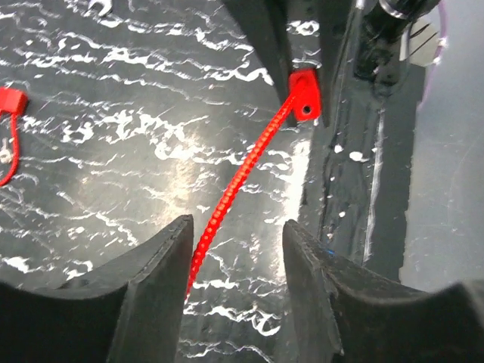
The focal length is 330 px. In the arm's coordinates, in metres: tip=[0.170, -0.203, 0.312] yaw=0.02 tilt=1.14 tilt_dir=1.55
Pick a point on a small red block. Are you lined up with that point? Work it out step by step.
Small red block: pixel (10, 101)
Spot straight below the gripper: (219, 255)
Offset right in the image ≈ -0.290 m
Offset up in the image ≈ 0.203 m
Image right, in the arm's axes = (cos(yaw), sin(yaw)) = (cos(0.02), sin(0.02)) = (1.000, 0.020)
Image up, in the arm's axes = (-sin(yaw), cos(yaw)) = (-0.020, 1.000)
Move = offset right × image right + offset up × image up = -0.290 × (1.000, 0.020) + 0.203 × (-0.020, 1.000) = (-0.294, 0.197) m
New position = tip + move = (0.170, -0.203) + (-0.294, 0.197) = (-0.124, -0.006) m
Distance to move = √((-0.294)² + 0.197²) = 0.354 m
Lined up (within 0.02 m)? 0.354 ≥ 0.02, so no
